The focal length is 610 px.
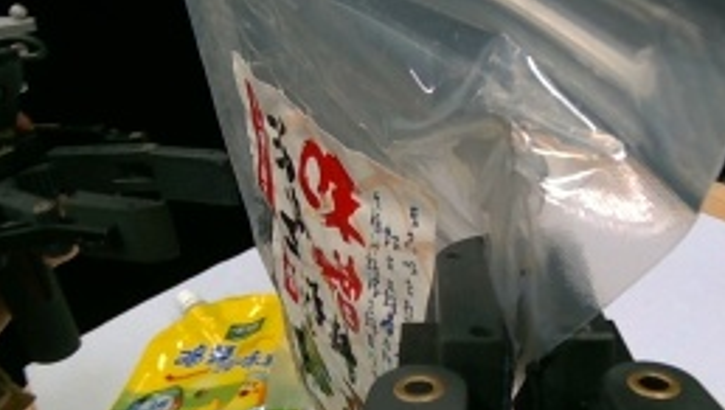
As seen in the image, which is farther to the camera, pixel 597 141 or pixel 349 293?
pixel 349 293

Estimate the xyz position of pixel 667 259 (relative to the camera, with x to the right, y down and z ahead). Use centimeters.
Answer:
(23.7, 4.2, 44.6)

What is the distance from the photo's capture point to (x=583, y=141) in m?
0.08

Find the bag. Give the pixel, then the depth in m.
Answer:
(487,88), 0.088 m

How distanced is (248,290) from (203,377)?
11.3 cm

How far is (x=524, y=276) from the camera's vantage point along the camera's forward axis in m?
0.08

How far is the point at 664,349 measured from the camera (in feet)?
1.24

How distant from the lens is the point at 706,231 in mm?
461

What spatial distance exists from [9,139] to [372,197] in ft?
0.81

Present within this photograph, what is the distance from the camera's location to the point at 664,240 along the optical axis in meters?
0.07

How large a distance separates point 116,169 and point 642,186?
263 millimetres

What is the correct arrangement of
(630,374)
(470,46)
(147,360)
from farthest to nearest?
(147,360)
(470,46)
(630,374)

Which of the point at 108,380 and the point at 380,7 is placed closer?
the point at 380,7

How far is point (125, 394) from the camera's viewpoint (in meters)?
0.47

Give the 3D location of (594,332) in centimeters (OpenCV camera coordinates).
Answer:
(3.1, 1.7, 7.8)

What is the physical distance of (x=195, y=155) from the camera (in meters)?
0.28

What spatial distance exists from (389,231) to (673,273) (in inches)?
15.49

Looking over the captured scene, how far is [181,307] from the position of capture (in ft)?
1.82
